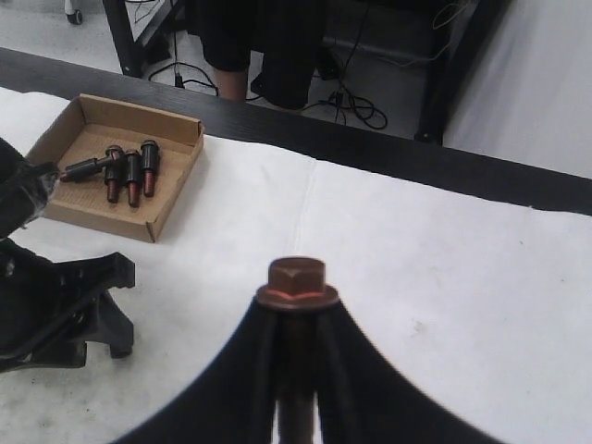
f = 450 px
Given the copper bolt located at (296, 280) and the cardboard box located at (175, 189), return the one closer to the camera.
The copper bolt.

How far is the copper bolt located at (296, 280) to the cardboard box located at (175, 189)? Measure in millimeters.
410mm.

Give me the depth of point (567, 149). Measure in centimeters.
71.5cm.

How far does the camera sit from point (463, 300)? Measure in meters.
0.478m.

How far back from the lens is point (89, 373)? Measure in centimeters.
40.4cm.

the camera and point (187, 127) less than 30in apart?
Yes.

